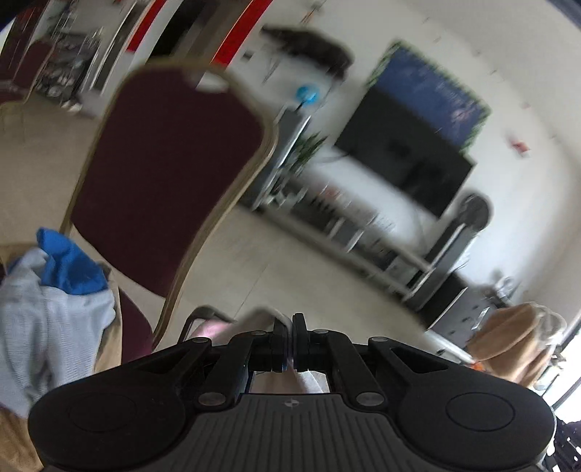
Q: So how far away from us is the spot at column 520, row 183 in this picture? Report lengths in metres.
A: approximately 2.159 metres
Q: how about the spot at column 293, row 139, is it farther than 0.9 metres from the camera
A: yes
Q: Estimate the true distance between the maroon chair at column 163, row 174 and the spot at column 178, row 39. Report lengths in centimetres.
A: approximately 303.1 centimetres
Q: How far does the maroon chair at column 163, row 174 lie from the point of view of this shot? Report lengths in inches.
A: approximately 18.4 inches
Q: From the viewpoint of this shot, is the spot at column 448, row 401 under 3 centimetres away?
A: no
